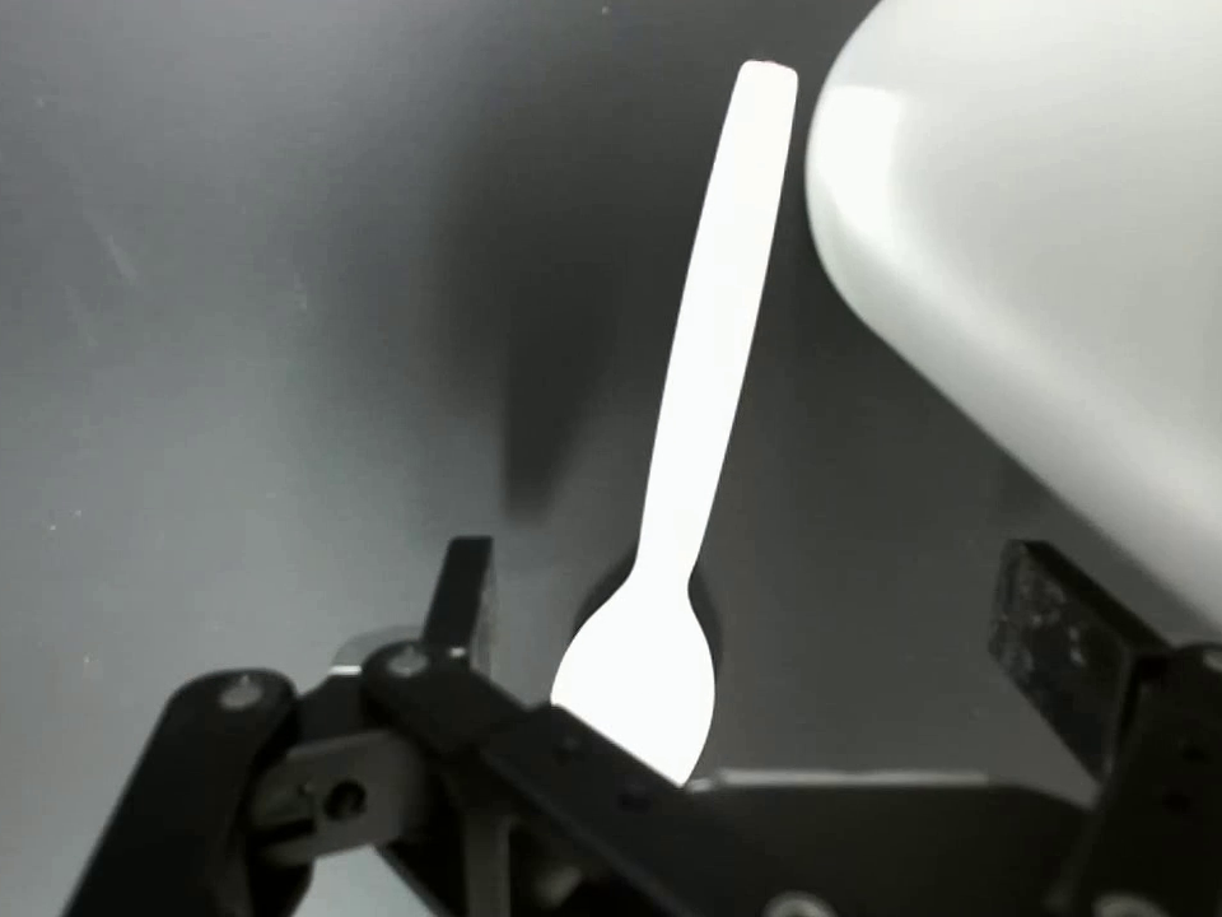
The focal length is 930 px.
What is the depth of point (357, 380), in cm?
17.0
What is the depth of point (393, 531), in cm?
18.0
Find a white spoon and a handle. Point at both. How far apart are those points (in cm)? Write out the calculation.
White spoon: pixel (637, 666), depth ~ 18.7 cm
Handle: pixel (727, 269), depth ~ 16.3 cm
Difference in the image plane ~ 7.6 cm
Depth difference = 18.7 - 16.3 = 2.4 cm
Total distance = sqrt(difference in the image plane**2 + depth difference**2) = sqrt(7.6**2 + 2.4**2) = 8.0 cm
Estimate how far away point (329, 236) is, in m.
0.16
